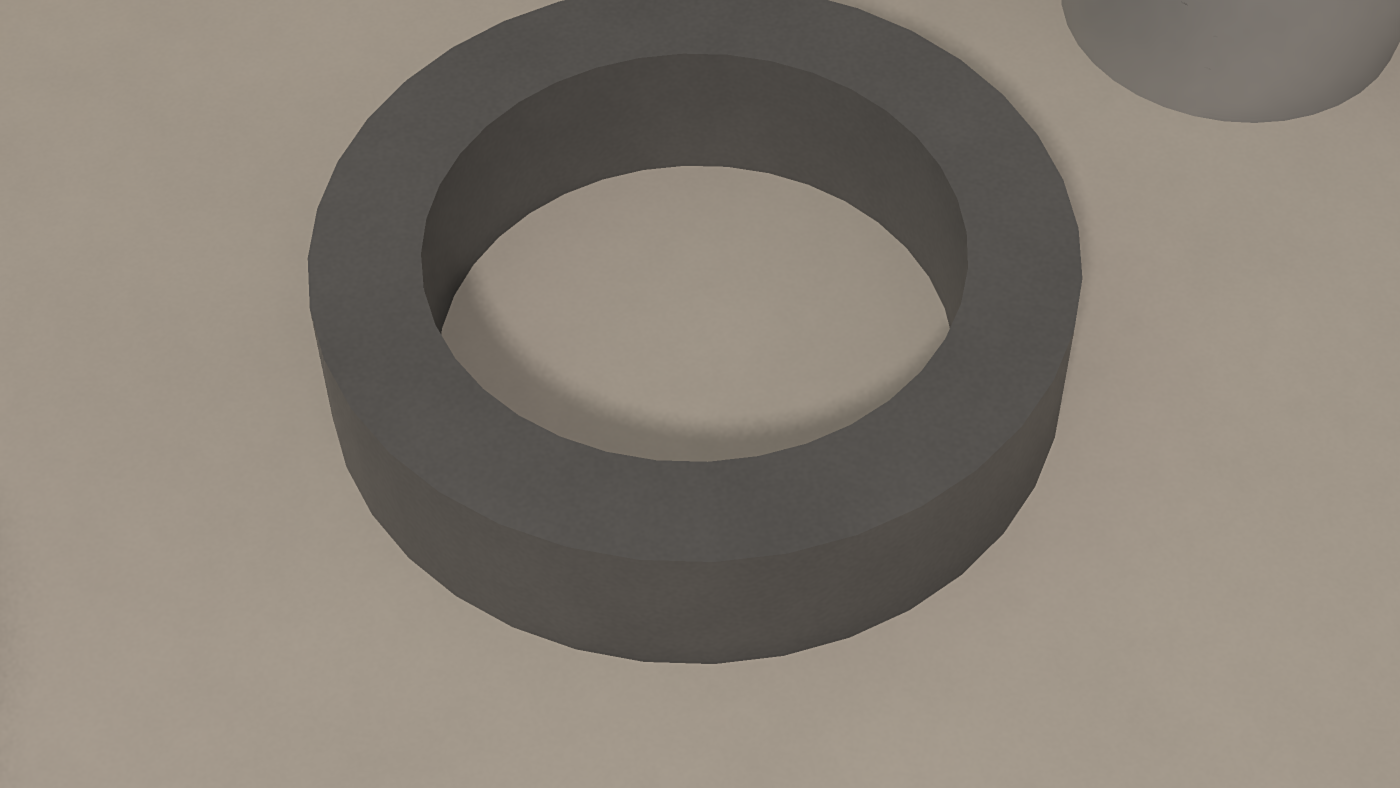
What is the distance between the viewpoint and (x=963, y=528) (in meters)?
0.315

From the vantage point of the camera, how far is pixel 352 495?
0.334m

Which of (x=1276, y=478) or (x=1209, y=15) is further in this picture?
(x=1209, y=15)

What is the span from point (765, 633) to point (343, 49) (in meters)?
0.135

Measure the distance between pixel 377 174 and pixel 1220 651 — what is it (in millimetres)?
135

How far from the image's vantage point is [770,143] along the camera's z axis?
367mm

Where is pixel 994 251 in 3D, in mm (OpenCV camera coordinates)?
(41, -20, 329)

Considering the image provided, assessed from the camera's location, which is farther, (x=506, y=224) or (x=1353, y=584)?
(x=506, y=224)

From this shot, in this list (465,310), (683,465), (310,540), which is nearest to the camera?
(683,465)

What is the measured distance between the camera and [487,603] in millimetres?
319

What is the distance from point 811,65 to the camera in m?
0.352

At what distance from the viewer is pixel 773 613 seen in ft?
1.011

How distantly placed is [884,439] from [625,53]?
0.081 m

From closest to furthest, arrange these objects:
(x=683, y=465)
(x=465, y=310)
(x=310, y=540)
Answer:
(x=683, y=465) → (x=310, y=540) → (x=465, y=310)

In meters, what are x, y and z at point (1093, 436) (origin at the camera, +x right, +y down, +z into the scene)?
(0.056, 0.006, 0.339)

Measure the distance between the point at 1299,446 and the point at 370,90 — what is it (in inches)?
6.16

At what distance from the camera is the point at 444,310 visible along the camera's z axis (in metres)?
0.352

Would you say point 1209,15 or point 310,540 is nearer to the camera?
point 310,540

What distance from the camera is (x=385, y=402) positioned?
1.028ft

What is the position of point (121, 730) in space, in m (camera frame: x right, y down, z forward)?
(-0.076, 0.044, 0.310)

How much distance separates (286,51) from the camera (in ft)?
1.279

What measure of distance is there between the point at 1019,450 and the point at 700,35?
0.280 ft

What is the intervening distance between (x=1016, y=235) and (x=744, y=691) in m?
0.074
